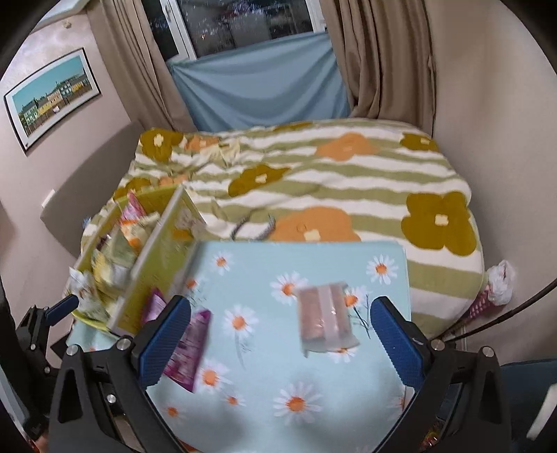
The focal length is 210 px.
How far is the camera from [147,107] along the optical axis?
1.185 metres

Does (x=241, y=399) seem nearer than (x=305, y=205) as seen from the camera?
Yes

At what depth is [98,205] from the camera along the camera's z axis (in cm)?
100.5

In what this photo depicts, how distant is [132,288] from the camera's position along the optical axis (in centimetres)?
24.8

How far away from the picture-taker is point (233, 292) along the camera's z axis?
0.350m

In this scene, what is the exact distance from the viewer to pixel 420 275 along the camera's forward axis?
0.462 m

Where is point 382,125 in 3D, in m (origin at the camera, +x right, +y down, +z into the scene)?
(0.552, -0.591, 0.930)

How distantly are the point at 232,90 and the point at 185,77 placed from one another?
39.5cm

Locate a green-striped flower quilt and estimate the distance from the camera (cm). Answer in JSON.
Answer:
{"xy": [313, 181], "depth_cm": 75.4}

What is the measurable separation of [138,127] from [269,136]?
1.114 meters

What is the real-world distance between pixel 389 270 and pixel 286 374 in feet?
0.722

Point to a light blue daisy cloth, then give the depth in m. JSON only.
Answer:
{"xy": [279, 401], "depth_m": 0.223}

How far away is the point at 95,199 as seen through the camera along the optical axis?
38.91 inches

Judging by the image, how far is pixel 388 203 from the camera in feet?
2.047

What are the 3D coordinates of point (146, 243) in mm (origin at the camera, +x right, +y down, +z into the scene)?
(-224, 11, 313)

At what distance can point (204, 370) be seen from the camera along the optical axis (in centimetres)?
26.8

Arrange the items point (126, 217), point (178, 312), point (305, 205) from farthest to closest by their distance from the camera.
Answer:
point (305, 205)
point (126, 217)
point (178, 312)

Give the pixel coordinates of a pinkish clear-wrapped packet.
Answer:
(324,317)

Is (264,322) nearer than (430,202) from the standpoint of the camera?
Yes

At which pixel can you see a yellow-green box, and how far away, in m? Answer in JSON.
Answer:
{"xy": [164, 251], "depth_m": 0.324}

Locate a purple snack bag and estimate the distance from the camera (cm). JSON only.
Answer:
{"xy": [188, 348], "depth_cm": 27.4}

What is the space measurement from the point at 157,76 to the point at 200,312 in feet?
5.132
